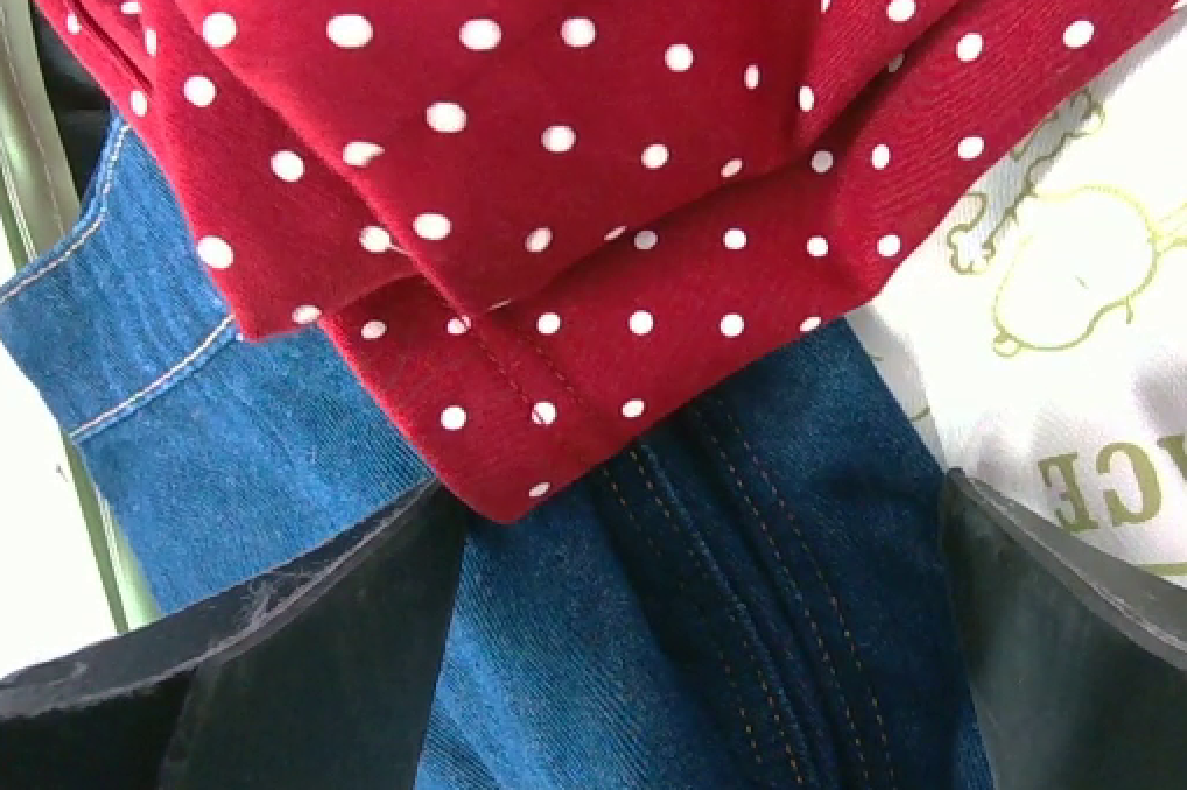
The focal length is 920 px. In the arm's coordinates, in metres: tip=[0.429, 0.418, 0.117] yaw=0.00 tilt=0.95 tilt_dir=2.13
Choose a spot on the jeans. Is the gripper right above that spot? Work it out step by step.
Jeans: at (740, 697)
Going straight down, the gripper lands at: (699, 500)
Offset right in the picture ≈ 0.007 m
Offset up in the picture ≈ -0.031 m
Picture right, in the arm's axes = (cos(yaw), sin(yaw)) = (cos(0.00), sin(0.00)) = (1.000, 0.000)
Picture up, in the arm's axes = (-sin(yaw), cos(yaw)) = (0.000, 1.000)
Move = offset right × picture right + offset up × picture up = 0.007 × (1.000, 0.000) + (-0.031) × (0.000, 1.000) = (0.007, -0.031) m
Target = tip + move = (0.429, 0.418) + (0.007, -0.031) = (0.436, 0.387) m
Distance to move = √(0.007² + (-0.031)²) = 0.032 m
Lined up (within 0.02 m)? 0.032 ≥ 0.02, so no
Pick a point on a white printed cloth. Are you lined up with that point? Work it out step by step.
White printed cloth: at (1183, 346)
Going straight down, the gripper lands at: (699, 500)
Offset right in the picture ≈ 0.067 m
Offset up in the picture ≈ 0.027 m
Picture right, in the arm's axes = (cos(yaw), sin(yaw)) = (cos(0.00), sin(0.00)) = (1.000, 0.000)
Picture up, in the arm's axes = (-sin(yaw), cos(yaw)) = (0.000, 1.000)
Move = offset right × picture right + offset up × picture up = 0.067 × (1.000, 0.000) + 0.027 × (0.000, 1.000) = (0.067, 0.027) m
Target = tip + move = (0.429, 0.418) + (0.067, 0.027) = (0.496, 0.445) m
Distance to move = √(0.067² + 0.027²) = 0.072 m
Lined up (within 0.02 m)? 0.072 ≥ 0.02, so no
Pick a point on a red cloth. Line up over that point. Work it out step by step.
Red cloth: at (551, 113)
Going straight down, the gripper lands at: (699, 500)
Offset right in the picture ≈ 0.012 m, after correcting for the viewing angle (in raw pixels, the point is left of the landing spot)
Offset up in the picture ≈ 0.055 m
Picture right, in the arm's axes = (cos(yaw), sin(yaw)) = (cos(0.00), sin(0.00)) = (1.000, 0.000)
Picture up, in the arm's axes = (-sin(yaw), cos(yaw)) = (0.000, 1.000)
Move = offset right × picture right + offset up × picture up = 0.012 × (1.000, 0.000) + 0.055 × (0.000, 1.000) = (0.012, 0.055) m
Target = tip + move = (0.429, 0.418) + (0.012, 0.055) = (0.441, 0.473) m
Distance to move = √(0.012² + 0.055²) = 0.056 m
Lined up to begin with (within 0.02 m)? 0.056 ≥ 0.02, so no
